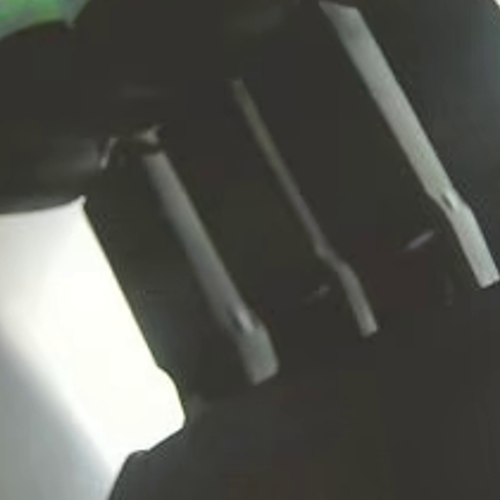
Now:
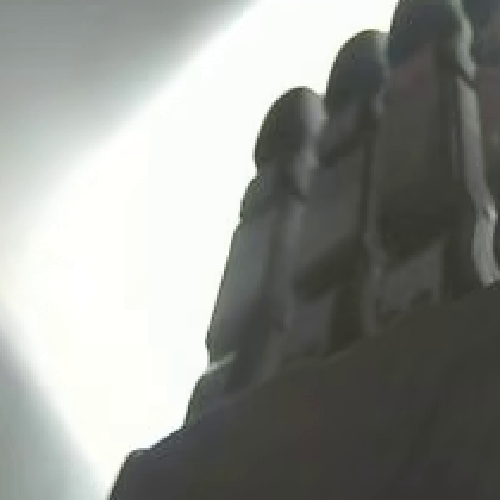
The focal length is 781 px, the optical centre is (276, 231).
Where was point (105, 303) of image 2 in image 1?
[143, 344]
